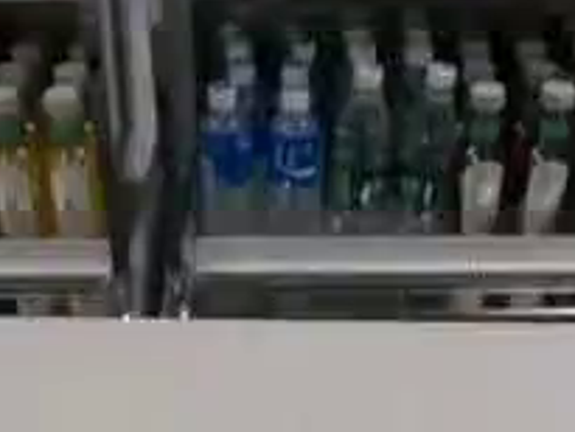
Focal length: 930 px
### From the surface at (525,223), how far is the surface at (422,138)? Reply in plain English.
Going straight from the surface at (525,223) to the surface at (422,138) covers 165 millimetres.

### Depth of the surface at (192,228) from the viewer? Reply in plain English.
The estimated depth of the surface at (192,228) from the camera is 1115 millimetres.

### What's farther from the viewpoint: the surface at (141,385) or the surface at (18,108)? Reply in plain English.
Checking the surface at (141,385) against the surface at (18,108), the farther from the camera turns out to be the surface at (18,108).

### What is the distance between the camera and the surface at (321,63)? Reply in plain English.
The surface at (321,63) has a depth from the camera of 1155 millimetres.

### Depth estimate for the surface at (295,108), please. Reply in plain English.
Measured from the camera, the surface at (295,108) is 1070 millimetres away.

